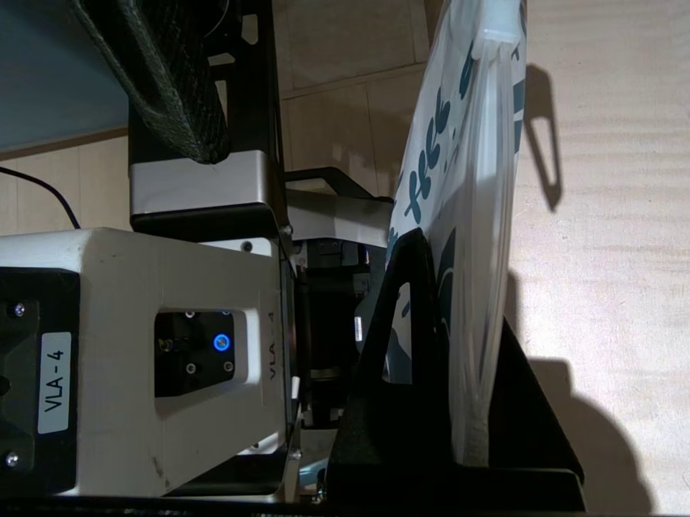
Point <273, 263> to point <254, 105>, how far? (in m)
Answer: 0.159 m.
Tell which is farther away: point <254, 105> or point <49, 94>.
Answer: Point <49, 94>.
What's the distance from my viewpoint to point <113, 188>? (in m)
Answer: 1.294 m.
